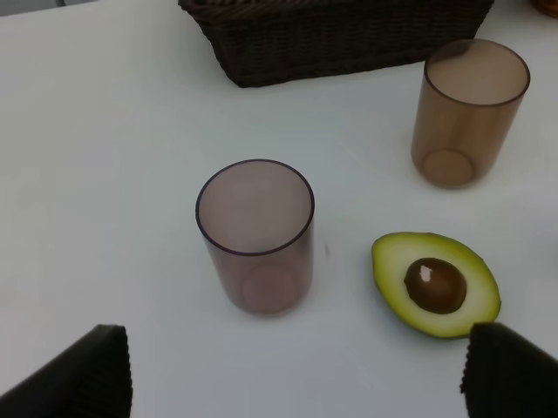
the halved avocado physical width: 3.0 in.
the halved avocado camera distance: 13.4 in.
